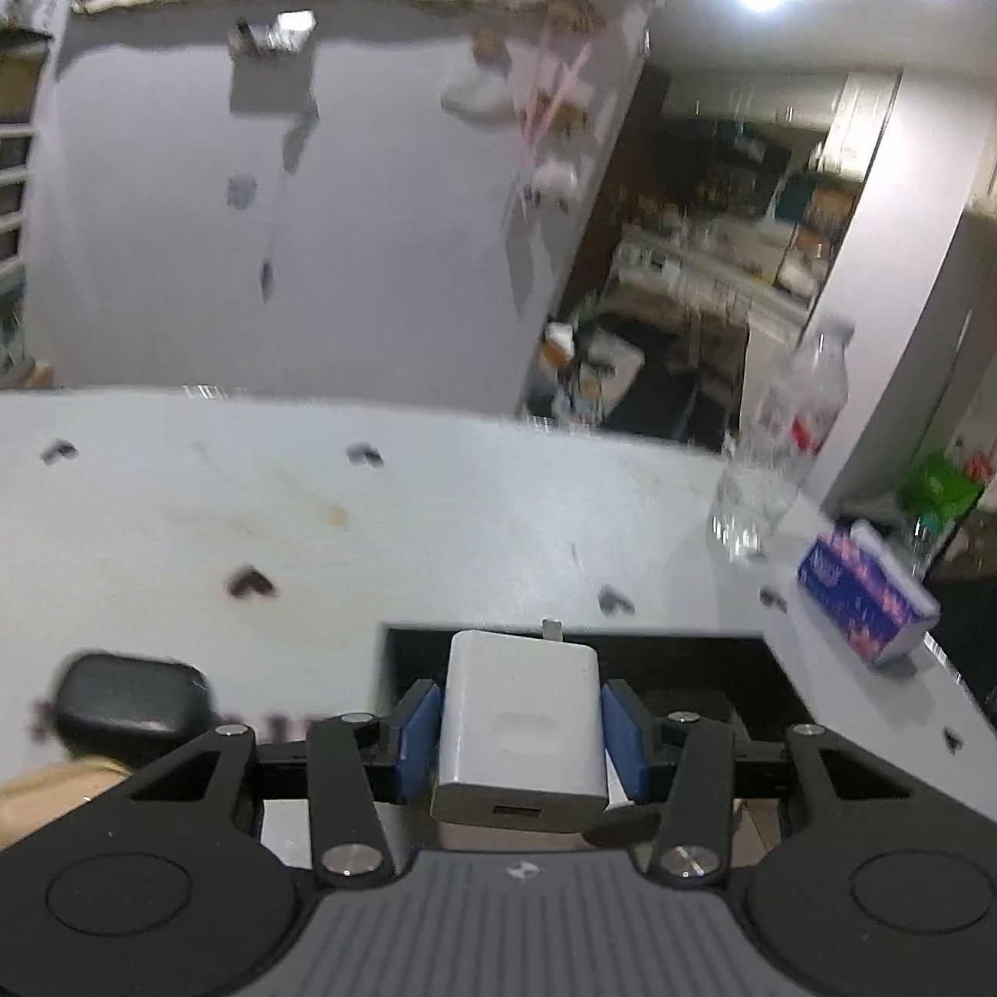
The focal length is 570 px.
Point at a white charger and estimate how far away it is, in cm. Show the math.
Location: (523, 722)
Opposite edges: (442, 719), (603, 733)
Span in the image = √((603 - 442)² + (733 - 719)²) = 162 px
True span ≈ 3.8 cm
Depth = focal length · true span / span in the image = 570 · 3.8 / 162 = 13.4 cm
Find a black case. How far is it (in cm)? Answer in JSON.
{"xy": [128, 702], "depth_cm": 18.9}
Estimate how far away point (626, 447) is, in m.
0.595
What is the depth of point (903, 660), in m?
0.433
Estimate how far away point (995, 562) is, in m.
1.141
